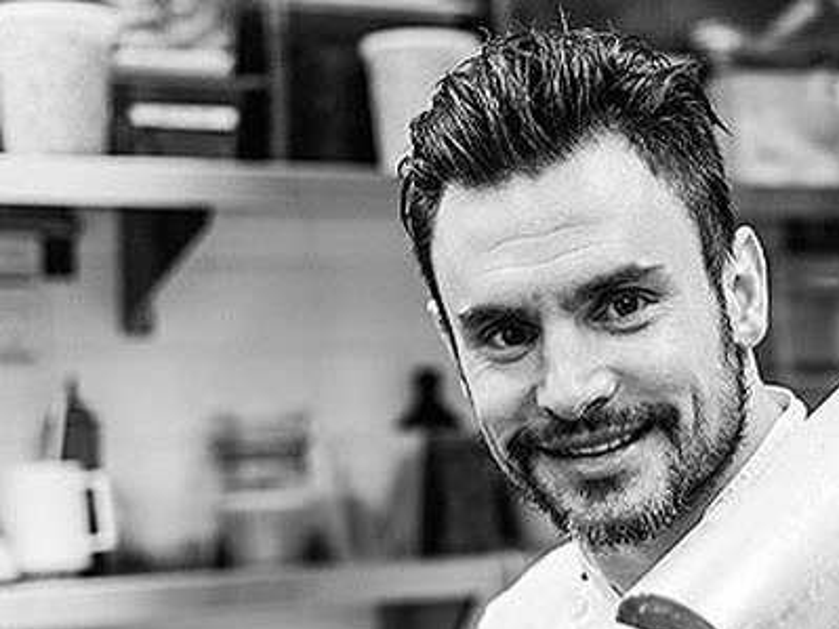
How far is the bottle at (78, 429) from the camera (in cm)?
216.4
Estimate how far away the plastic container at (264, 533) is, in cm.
226.4
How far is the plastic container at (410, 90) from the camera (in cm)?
223.8
